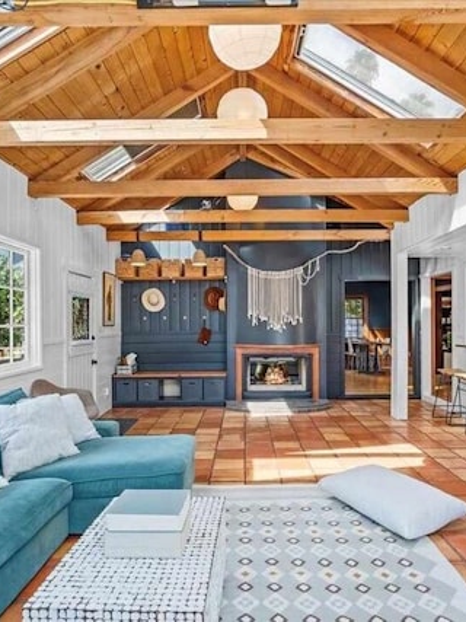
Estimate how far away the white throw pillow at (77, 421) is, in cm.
382.4
